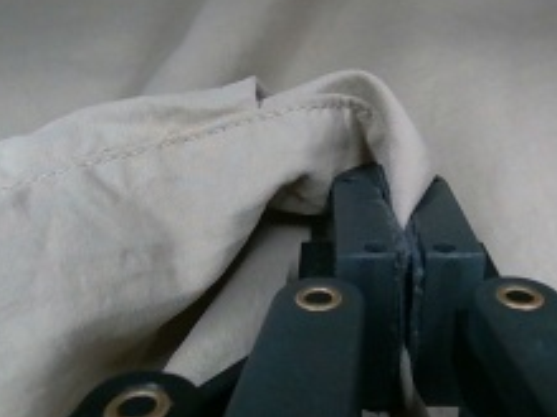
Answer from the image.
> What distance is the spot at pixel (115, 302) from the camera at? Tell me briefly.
Close to 4.7 inches.
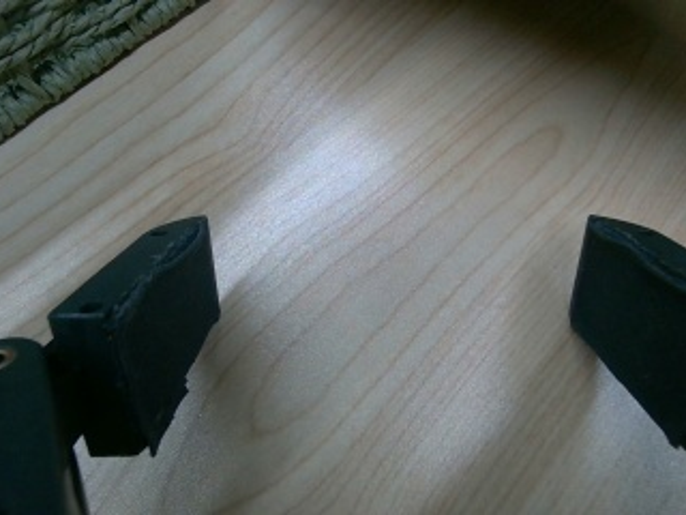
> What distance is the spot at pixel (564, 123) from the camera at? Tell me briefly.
Close to 4.8 inches.
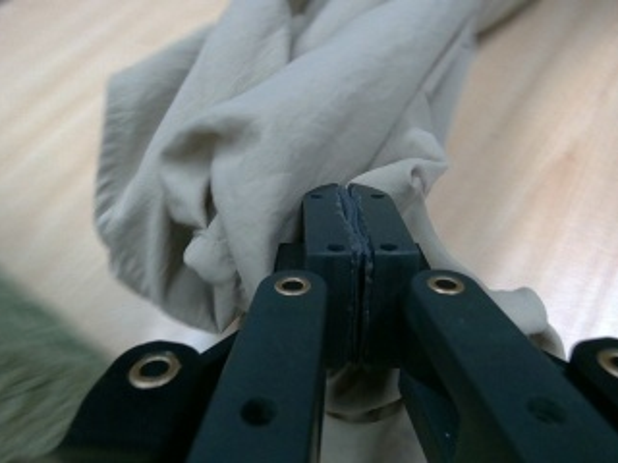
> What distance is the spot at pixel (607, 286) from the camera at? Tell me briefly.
Close to 7.2 inches.
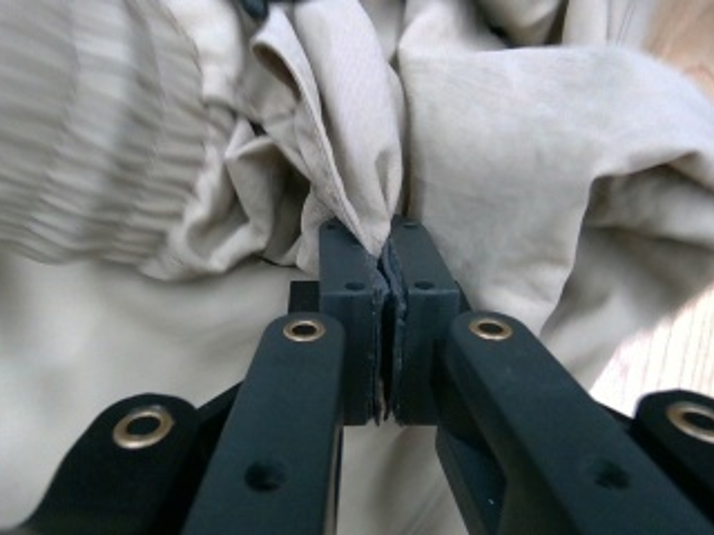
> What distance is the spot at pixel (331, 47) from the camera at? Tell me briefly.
Close to 4.6 inches.
